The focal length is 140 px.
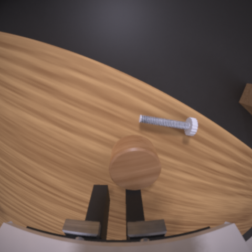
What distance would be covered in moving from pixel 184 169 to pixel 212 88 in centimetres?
89.4

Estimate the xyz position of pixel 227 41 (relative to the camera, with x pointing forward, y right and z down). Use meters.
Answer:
(0.691, 0.698, -0.580)

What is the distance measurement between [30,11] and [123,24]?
682 mm

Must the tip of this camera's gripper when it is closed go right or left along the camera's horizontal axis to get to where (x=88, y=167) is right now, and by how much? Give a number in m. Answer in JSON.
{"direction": "left", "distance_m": 0.028}

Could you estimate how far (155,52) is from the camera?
0.74 meters

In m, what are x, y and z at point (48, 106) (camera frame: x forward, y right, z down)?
(0.109, -0.066, -0.016)

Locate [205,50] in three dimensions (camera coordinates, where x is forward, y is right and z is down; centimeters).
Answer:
(72.4, 50.0, -48.0)

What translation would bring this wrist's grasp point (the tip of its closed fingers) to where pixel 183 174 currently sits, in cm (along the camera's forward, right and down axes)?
(1.3, 6.5, -0.8)

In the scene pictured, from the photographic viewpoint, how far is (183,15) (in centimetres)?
65.5

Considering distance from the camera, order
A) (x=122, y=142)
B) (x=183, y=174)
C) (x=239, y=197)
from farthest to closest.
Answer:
(x=239, y=197) > (x=183, y=174) > (x=122, y=142)

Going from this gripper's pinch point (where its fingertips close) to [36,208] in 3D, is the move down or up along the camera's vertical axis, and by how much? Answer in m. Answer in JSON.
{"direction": "down", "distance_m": 0.059}

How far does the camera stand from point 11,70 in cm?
9.7

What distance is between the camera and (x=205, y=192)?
0.465 ft

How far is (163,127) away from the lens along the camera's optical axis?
4.52 inches

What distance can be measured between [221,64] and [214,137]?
937mm

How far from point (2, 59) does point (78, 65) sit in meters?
0.09

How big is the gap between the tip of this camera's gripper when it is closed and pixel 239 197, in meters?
0.19

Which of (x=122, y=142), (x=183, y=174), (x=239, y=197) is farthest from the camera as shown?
(x=239, y=197)

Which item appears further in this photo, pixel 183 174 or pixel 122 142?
pixel 183 174

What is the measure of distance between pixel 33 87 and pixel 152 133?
10.9 centimetres

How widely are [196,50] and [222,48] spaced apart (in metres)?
0.22

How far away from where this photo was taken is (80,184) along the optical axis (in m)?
0.13

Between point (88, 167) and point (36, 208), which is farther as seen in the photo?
point (36, 208)

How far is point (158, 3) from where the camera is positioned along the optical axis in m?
0.63

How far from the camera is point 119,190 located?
5.37 inches

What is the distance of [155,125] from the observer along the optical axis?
0.375 ft
